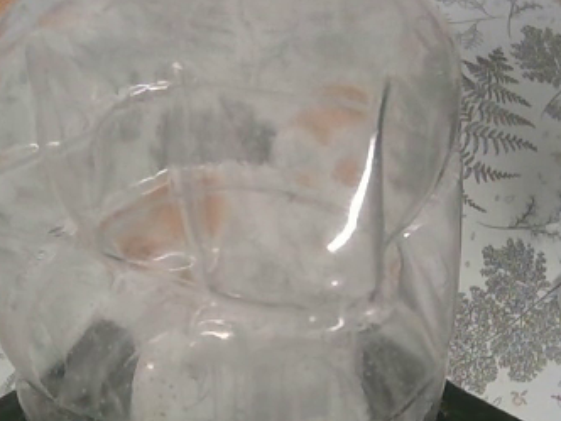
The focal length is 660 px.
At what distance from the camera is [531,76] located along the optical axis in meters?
0.52

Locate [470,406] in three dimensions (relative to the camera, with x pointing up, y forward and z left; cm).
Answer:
(-2.9, 9.7, -2.8)

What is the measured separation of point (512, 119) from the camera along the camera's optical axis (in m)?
0.50

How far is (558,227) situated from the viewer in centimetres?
46.4

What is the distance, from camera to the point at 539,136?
0.49 meters

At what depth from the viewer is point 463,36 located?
20.48 inches

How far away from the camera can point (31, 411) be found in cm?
9.3

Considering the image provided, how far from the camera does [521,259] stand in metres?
0.45

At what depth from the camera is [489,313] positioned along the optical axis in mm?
421

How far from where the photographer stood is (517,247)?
449 mm
